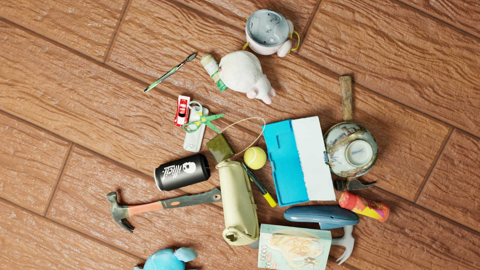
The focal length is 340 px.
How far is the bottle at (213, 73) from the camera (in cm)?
97.5
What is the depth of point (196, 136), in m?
0.990
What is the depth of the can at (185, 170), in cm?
98.6
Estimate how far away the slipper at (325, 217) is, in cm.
98.0
